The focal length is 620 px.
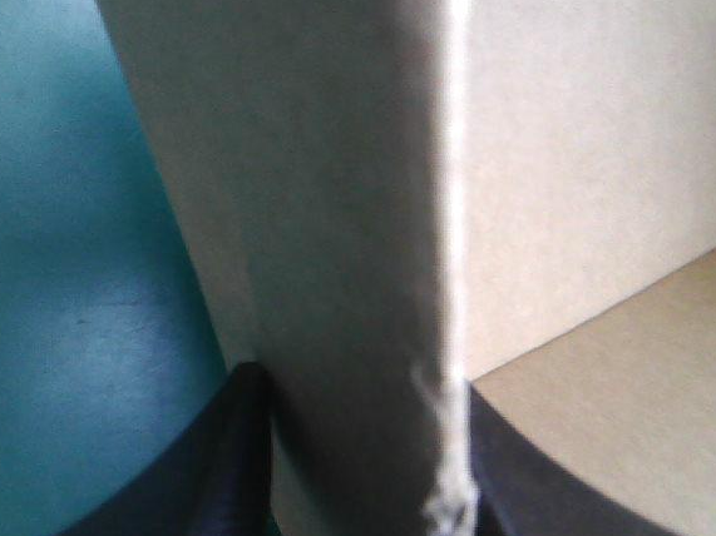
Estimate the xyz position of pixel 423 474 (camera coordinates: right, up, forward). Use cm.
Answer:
(0.8, -2.5, 7.7)

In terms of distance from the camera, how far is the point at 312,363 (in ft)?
0.298

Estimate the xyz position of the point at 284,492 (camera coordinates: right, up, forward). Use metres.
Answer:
(-0.017, -0.051, 0.143)

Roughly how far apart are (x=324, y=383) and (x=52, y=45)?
17.1cm

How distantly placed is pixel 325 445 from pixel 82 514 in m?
0.176

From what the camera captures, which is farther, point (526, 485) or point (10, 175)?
point (10, 175)

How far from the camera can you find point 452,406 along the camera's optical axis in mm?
72

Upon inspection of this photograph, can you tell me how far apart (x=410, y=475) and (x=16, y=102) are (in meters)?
0.186

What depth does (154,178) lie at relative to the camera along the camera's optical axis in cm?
22.1

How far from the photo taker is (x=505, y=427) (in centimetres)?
9.1

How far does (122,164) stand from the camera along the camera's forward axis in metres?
0.216

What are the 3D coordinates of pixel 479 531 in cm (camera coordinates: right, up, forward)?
(1.4, -3.1, 7.5)

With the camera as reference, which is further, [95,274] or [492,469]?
[95,274]

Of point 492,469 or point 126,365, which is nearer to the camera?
point 492,469

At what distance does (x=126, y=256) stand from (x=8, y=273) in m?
0.038

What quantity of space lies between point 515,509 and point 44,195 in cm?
19.0

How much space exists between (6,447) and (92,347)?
4.3cm

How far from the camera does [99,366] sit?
8.86 inches

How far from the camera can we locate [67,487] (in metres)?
0.229

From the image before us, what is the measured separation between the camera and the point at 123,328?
0.226 meters

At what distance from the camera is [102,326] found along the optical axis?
0.223 metres
